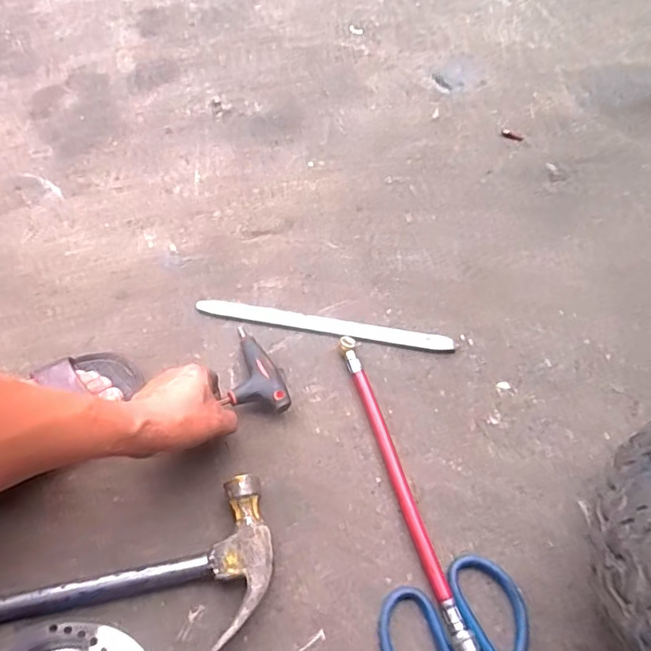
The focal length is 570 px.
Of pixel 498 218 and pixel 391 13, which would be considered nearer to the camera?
pixel 498 218

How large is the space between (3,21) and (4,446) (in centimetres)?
81.1

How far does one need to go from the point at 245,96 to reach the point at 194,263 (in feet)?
0.95

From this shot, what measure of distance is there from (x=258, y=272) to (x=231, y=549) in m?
0.31

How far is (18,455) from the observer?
33.5cm

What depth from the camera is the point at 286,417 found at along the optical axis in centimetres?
58.3

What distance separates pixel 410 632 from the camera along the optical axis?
0.50 meters

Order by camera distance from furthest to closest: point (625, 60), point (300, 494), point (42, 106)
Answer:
1. point (625, 60)
2. point (42, 106)
3. point (300, 494)

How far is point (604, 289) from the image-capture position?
0.69 metres

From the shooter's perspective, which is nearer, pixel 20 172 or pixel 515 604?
pixel 515 604

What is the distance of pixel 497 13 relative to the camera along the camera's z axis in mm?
922

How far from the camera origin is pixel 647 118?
0.84m

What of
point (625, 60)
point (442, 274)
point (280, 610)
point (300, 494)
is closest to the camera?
point (280, 610)

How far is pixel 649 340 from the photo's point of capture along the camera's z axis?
660mm

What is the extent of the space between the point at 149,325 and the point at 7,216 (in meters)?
0.24

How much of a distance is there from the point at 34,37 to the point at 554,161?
78.1 cm

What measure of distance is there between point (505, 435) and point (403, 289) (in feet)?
0.65

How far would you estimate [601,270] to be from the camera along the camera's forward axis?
0.71m

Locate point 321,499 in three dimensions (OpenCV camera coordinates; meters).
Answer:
(-0.004, 0.168, 0.547)

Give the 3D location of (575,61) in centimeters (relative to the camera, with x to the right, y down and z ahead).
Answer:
(39.0, -41.2, 88.5)

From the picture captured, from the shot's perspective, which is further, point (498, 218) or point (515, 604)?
point (498, 218)

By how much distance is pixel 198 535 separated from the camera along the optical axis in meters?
0.52

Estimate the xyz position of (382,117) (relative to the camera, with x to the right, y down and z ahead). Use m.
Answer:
(0.081, -0.295, 0.803)
